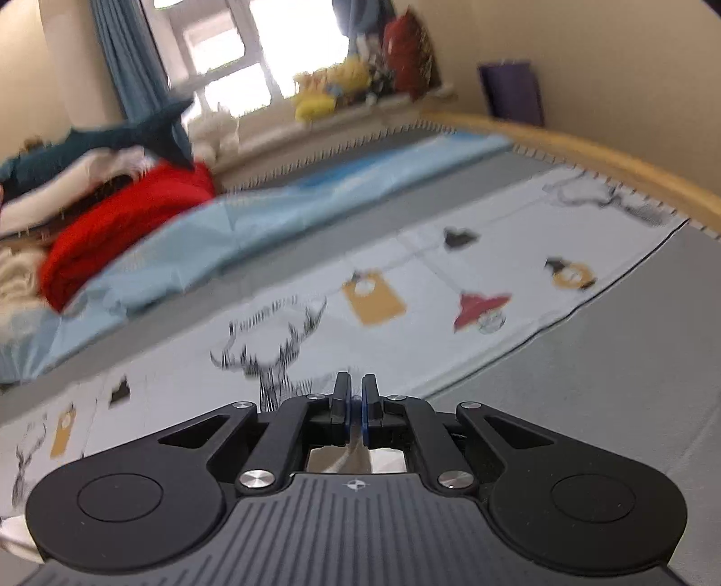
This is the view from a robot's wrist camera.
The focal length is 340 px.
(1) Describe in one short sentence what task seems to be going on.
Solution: The gripper seems to be handling a pale item over a grey surface, though the exact task is unclear.
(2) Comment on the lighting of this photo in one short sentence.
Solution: Daylight comes from an overexposed window at the back, while the rest of the scene is softly lit.
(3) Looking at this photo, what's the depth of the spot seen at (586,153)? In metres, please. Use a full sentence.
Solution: The spot seen at (586,153) has a depth from the camera of 0.531 m.
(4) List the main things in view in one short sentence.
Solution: In view are a black gripper, a grey surface, a white printed cloth with deer motifs, a light blue cloth, a red bundle and a bright window.
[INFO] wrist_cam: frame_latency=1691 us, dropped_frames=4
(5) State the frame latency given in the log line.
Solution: 1691 us
